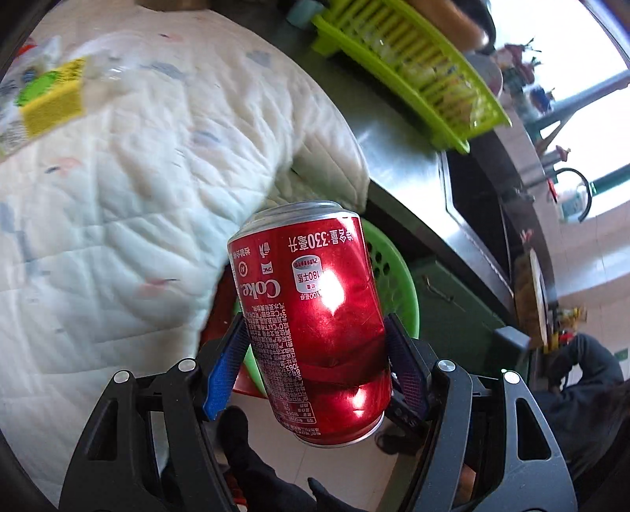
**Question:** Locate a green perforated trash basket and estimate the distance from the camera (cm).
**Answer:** (394, 276), 37 centimeters

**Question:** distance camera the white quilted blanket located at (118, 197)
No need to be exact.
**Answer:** 12 centimeters

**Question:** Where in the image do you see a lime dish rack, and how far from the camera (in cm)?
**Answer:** (414, 67), 30 centimeters

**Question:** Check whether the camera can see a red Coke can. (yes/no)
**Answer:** yes

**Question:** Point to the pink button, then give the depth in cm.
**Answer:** I can't tell, because I don't see any pink button.

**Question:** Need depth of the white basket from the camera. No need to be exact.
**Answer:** There isn't a white basket in this view.

